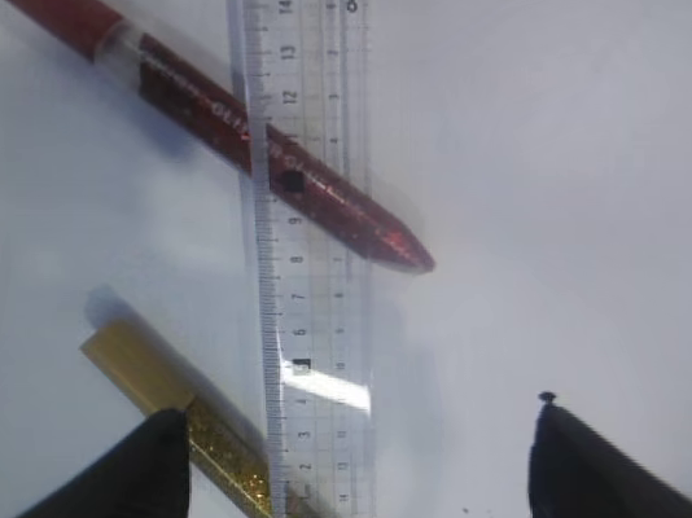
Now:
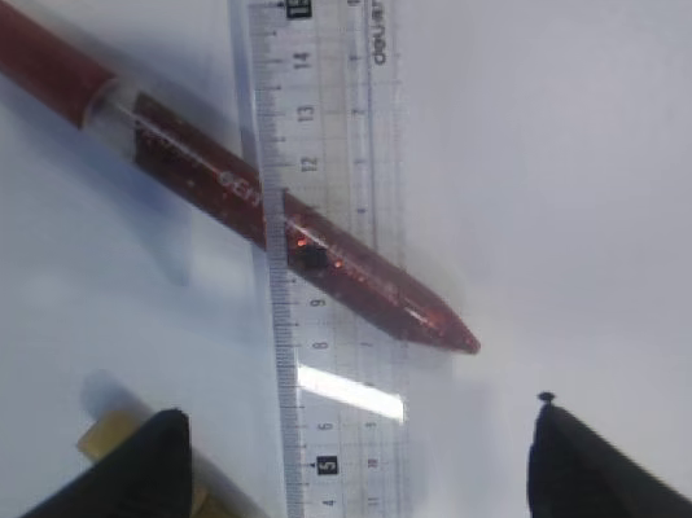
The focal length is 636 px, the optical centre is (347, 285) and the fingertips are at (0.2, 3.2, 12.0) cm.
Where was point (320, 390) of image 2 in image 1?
[296, 299]
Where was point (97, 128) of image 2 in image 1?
[108, 63]
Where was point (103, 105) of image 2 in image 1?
[113, 43]
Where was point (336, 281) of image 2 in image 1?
[311, 203]
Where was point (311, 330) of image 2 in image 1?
[289, 245]
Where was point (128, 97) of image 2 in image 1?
[135, 36]
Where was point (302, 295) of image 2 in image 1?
[282, 214]
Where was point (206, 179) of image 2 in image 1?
[201, 109]
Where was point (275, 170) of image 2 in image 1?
[260, 102]
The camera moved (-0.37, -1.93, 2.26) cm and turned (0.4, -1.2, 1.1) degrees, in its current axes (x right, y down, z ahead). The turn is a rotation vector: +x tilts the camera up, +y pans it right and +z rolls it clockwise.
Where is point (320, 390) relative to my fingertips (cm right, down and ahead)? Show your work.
Match in image 1: (296, 299)
Lens distortion: small
With the camera's turn undone = (296, 299) rotated by (-0.4, 1.2, -1.1) degrees = (310, 304)
Parallax in y = 304 - 390 = -86 px
Pixels from centre = 304 - 285 = 19 px
Depth = (focal length × move down - pixels from centre × move ahead) / parallax = (636 × (-1.93) - 19 × 2.26) / (-86) = (-1227.48 - 42.94) / (-86) = -1270.42 / (-86) = 14.8 cm
Right of the camera = (x - centre x) × depth / focal length = (320 - 347) × 14.8 / 636 = -0.6 cm
Down from the camera = (y - centre y) × depth / focal length = (390 - 285) × 14.8 / 636 = 2.4 cm
From the fingertips = (right, down, depth) - fingertips = (-0.6, 2.4, 14.8) - (0.2, 3.2, 12.0) = (-0.8, -0.8, 2.8) cm
Is that point where the fingertips would close? no
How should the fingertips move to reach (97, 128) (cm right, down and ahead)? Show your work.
Match in image 1: (108, 63)
Lens distortion: small
With the camera's turn undone = (108, 63) rotated by (-0.4, 1.2, -1.1) degrees = (120, 74)
Parallax in y = 74 - 128 = -54 px
Pixels from centre = 74 - 285 = -211 px
Depth = (focal length × move down - pixels from centre × move ahead) / parallax = (636 × (-1.93) - (-211) × 2.26) / (-54) = (-1227.48 - (-476.86)) / (-54) = -750.62 / (-54) = 13.9 cm
Right of the camera = (x - centre x) × depth / focal length = (97 - 347) × 13.9 / 636 = -5.5 cm
Down from the camera = (y - centre y) × depth / focal length = (128 - 285) × 13.9 / 636 = -3.4 cm
From the fingertips = (right, down, depth) - fingertips = (-5.5, -3.4, 13.9) - (0.2, 3.2, 12.0) = (-5.7, -6.6, 1.9) cm
Is that point where the fingertips would close? no
